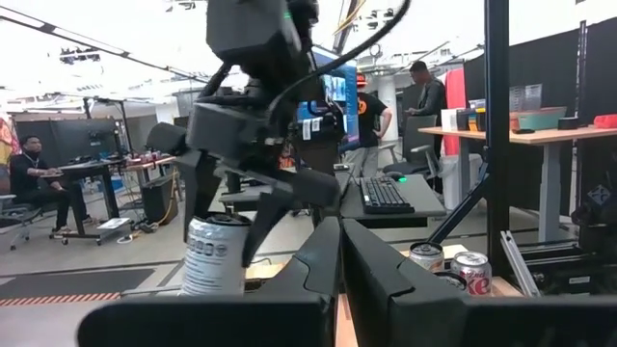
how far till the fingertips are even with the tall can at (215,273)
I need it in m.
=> 0.126 m.
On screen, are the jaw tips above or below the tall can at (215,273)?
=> Above.
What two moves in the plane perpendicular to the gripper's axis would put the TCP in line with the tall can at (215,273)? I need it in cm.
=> Left 9.3 cm, down 11.4 cm.
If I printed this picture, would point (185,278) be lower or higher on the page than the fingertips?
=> Lower.
